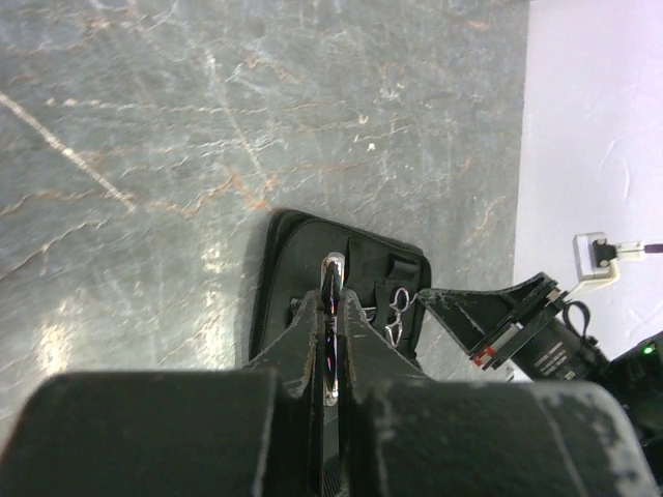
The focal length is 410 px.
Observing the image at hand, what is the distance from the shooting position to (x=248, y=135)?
0.786 feet

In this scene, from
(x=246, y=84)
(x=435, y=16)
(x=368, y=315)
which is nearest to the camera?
(x=246, y=84)

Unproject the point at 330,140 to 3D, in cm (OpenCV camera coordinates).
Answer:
(-0.5, -8.1, 30.1)

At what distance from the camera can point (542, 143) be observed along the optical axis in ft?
2.44

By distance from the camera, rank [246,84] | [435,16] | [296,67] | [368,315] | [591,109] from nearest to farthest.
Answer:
[246,84] → [296,67] → [368,315] → [435,16] → [591,109]

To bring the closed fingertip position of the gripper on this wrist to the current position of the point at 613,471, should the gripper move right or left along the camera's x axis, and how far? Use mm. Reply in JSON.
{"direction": "right", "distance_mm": 22}

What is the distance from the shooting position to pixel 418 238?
16.76 inches

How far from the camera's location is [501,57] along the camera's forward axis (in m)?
0.61

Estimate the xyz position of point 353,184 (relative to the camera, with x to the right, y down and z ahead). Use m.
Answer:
(0.013, -0.053, 0.328)

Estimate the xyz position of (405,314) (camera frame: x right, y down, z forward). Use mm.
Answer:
(65, 61, 390)

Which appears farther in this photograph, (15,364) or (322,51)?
(322,51)

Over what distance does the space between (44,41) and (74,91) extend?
1.9 centimetres

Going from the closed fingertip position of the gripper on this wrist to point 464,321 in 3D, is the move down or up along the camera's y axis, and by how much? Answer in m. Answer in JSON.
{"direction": "down", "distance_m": 0.049}

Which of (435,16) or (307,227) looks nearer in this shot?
(307,227)

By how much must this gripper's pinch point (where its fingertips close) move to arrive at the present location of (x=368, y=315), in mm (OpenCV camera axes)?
(27, 36, 191)

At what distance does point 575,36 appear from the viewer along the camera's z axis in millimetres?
712

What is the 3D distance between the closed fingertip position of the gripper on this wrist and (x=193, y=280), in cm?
10.2

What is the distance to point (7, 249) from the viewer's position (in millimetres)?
152

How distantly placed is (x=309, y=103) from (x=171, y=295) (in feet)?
0.52

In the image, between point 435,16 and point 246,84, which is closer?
point 246,84

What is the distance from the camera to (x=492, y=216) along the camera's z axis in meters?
0.63

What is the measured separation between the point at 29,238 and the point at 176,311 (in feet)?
0.24

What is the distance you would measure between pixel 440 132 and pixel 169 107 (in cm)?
33.0

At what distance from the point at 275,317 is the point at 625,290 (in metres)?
0.68

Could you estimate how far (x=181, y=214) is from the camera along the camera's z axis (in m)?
0.21

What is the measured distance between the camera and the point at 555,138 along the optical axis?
28.86 inches

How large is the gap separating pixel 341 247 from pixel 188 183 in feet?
0.43
